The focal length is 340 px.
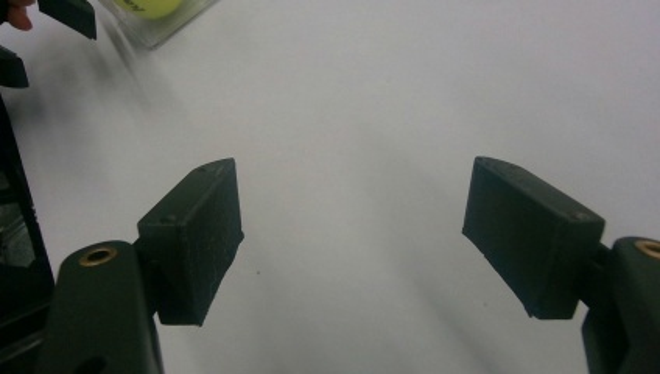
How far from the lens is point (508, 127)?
179 millimetres

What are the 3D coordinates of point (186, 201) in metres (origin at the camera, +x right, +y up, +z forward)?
(-0.033, -0.004, 0.078)

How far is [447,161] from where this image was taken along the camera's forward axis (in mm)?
180

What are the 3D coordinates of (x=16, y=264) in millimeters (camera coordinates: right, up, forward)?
(-225, -56, 241)

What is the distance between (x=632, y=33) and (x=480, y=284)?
0.160 meters

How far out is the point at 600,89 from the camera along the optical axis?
17.4cm

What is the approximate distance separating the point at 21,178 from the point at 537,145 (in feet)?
1.209

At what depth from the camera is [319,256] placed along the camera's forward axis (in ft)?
0.583

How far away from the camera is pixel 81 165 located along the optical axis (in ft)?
0.849

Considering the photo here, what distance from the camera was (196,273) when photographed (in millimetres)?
74

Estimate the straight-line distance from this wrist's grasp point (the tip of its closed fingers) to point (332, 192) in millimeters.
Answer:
79

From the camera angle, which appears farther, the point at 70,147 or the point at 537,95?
the point at 70,147

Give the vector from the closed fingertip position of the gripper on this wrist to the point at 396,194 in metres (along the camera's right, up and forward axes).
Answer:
(0.027, 0.003, 0.068)

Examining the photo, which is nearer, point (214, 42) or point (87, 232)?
point (87, 232)

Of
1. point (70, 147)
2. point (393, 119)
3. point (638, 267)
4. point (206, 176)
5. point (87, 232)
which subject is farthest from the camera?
point (70, 147)

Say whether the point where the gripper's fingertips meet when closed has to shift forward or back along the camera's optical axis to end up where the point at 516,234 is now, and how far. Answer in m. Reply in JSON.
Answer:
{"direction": "back", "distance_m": 0.029}

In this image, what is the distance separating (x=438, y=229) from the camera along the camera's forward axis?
0.549 ft

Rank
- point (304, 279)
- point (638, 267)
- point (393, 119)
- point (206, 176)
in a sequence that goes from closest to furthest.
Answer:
point (638, 267), point (206, 176), point (304, 279), point (393, 119)

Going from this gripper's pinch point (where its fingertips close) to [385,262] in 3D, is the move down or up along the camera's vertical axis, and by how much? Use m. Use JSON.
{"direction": "down", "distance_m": 0.031}

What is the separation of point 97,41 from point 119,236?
217 millimetres

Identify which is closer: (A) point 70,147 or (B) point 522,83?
(B) point 522,83

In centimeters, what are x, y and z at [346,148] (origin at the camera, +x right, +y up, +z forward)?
(1.0, 2.2, 19.9)

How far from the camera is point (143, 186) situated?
232 millimetres

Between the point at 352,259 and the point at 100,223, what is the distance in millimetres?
178

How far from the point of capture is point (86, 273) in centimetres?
6.4

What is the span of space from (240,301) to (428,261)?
0.327 feet

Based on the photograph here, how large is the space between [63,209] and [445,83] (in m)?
0.279
